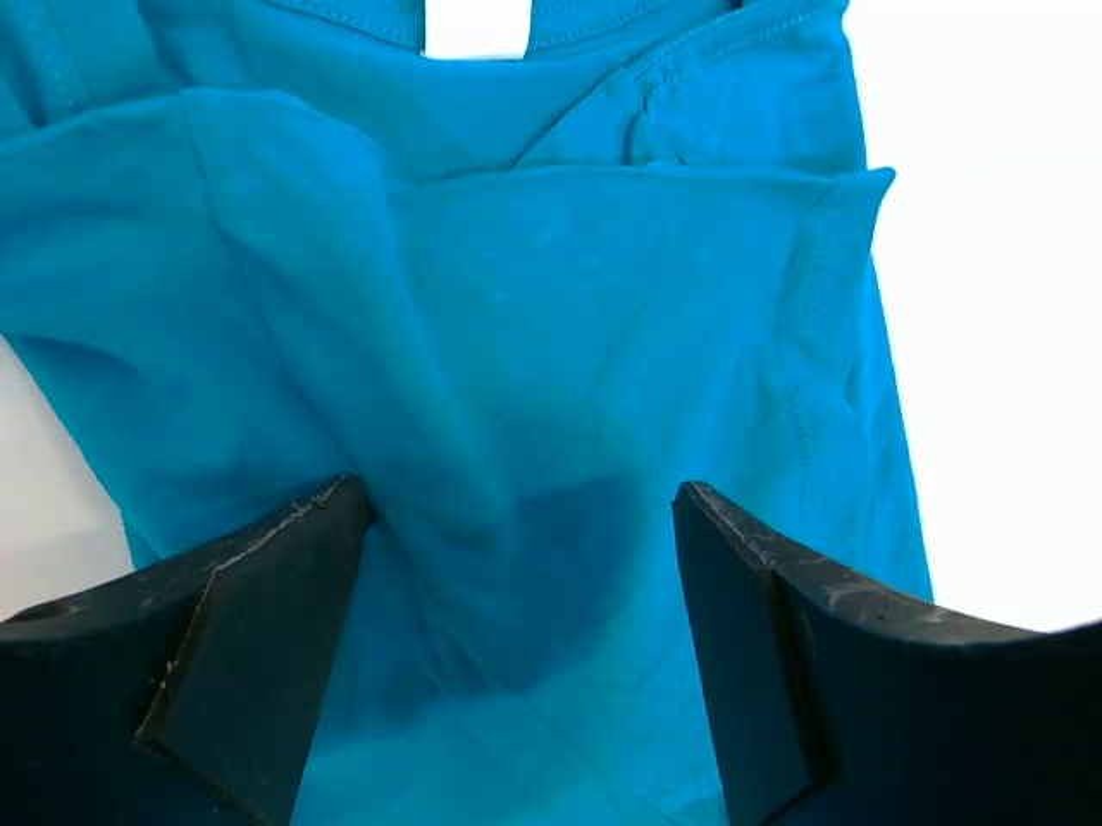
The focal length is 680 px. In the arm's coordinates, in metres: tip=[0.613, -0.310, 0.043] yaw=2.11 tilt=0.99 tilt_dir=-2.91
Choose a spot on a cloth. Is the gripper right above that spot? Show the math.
Cloth: at (567, 308)
Going straight down, the gripper lands at: (505, 494)
Error right in the image ≈ 0.012 m
Error up in the image ≈ 0.042 m
Image right, in the arm's axes = (cos(yaw), sin(yaw)) = (cos(2.11), sin(2.11)) = (-0.513, 0.858)
Image up, in the arm's axes = (-sin(yaw), cos(yaw)) = (-0.858, -0.513)
Move = error right * image right + error up * image up = 0.012 * (-0.513, 0.858) + 0.042 * (-0.858, -0.513) = (-0.042, -0.011) m
Goal = tip + move = (0.613, -0.310) + (-0.042, -0.011) = (0.571, -0.321) m
Length of the move = sqrt((-0.042)^2 + (-0.011)^2) = 0.043 m
Lined up (within 0.02 m)? 0.043 >= 0.02, so no
